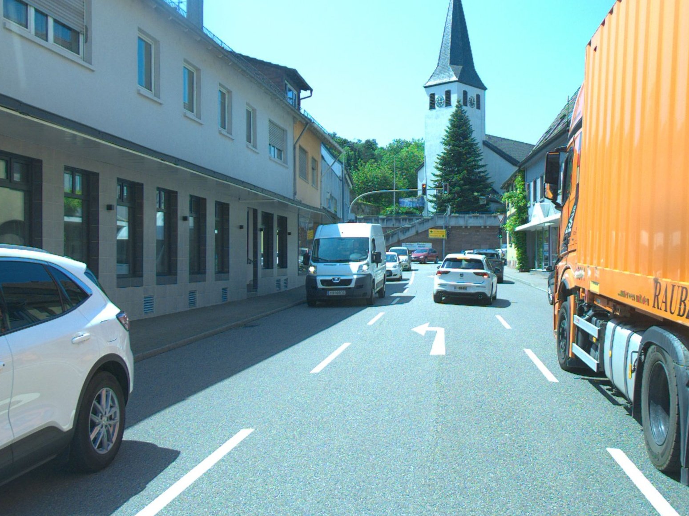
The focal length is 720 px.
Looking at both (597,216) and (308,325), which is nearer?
(597,216)

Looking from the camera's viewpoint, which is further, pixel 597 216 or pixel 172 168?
pixel 172 168

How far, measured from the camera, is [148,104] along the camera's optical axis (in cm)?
1633

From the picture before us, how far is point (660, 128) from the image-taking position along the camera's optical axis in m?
5.61

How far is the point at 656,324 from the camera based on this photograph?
670cm

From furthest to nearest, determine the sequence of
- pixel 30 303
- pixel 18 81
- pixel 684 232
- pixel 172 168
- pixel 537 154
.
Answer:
pixel 537 154
pixel 172 168
pixel 18 81
pixel 684 232
pixel 30 303

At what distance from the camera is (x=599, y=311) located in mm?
8718

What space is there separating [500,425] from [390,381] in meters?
2.32

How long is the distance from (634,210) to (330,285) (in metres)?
15.5

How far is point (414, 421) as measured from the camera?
648 cm

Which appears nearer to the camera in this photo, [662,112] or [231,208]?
[662,112]

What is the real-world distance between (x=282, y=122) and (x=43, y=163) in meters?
15.6

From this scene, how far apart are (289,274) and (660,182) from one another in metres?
23.0

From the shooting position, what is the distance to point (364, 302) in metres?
22.7

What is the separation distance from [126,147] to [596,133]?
8119 mm

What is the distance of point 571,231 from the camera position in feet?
31.8

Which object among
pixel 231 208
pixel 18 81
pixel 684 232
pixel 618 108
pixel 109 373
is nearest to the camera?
pixel 684 232

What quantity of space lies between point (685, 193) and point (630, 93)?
1975 millimetres

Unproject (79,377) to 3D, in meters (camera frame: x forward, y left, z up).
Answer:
(4.98, 1.81, -0.78)

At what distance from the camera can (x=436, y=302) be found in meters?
21.5

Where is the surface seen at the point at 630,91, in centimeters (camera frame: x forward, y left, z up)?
(663, -267, 149)

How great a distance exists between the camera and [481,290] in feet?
67.4

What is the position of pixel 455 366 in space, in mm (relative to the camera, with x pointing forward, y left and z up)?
(9566, -1484, -1379)
